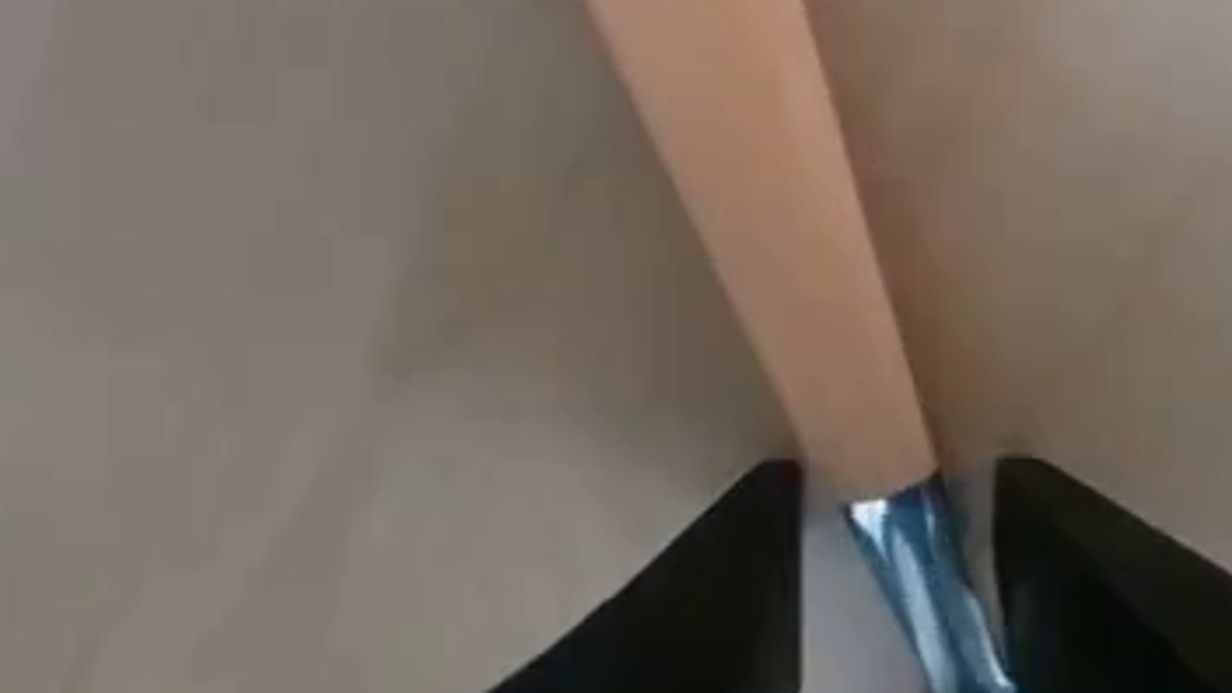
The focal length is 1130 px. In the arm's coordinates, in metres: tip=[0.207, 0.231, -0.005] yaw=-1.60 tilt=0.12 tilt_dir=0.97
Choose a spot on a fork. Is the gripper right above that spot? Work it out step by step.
Fork: at (712, 61)
Where the gripper would land: (896, 501)
Gap right in the image ≈ -0.014 m
Gap up in the image ≈ 0.043 m
Image right, in the arm's axes = (cos(yaw), sin(yaw)) = (cos(-1.60), sin(-1.60)) = (-0.029, -1.000)
Image up, in the arm's axes = (-sin(yaw), cos(yaw)) = (1.000, -0.029)
Move = gap right × image right + gap up × image up = -0.014 × (-0.029, -1.000) + 0.043 × (1.000, -0.029) = (0.043, 0.013) m
Target = tip + move = (0.207, 0.231) + (0.043, 0.013) = (0.250, 0.244) m
Length of the move = √(0.043² + 0.013²) = 0.045 m
Lined up (within 0.02 m)? 0.045 ≥ 0.02, so no
